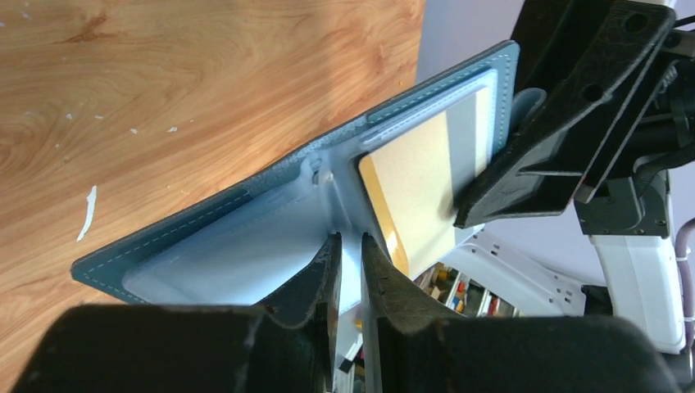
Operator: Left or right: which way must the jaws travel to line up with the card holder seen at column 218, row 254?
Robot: left
